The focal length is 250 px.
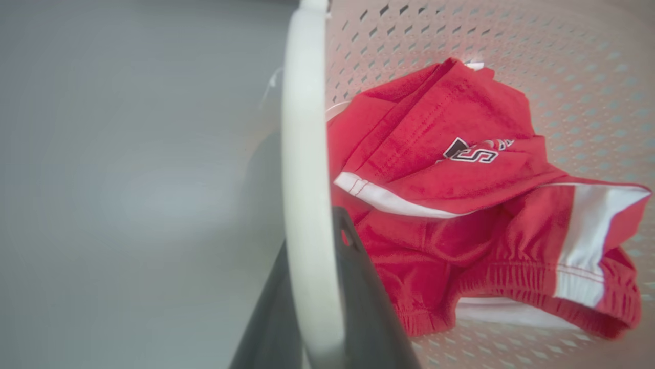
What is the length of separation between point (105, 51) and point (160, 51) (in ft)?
0.19

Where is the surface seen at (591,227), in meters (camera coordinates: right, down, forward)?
(0.175, 0.019, 0.163)

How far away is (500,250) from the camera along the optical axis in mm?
180

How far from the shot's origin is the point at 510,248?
0.581 feet

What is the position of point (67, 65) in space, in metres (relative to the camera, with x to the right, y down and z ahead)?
(-0.287, -0.144, 0.252)

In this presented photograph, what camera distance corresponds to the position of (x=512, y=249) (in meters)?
0.18

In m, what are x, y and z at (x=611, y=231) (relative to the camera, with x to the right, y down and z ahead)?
(0.186, 0.022, 0.159)

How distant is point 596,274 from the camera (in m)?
0.15

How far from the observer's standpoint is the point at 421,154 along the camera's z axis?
0.20 metres

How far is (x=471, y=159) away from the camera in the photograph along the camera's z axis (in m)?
0.19

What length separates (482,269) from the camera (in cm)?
18.5

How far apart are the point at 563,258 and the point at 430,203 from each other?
3.55 inches

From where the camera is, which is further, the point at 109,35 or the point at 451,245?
the point at 109,35

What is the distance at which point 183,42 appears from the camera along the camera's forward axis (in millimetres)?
268

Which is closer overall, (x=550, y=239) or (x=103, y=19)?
(x=550, y=239)

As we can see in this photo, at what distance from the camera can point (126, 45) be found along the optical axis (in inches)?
9.85

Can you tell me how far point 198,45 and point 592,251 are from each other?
39.0 cm

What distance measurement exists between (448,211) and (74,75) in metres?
0.39
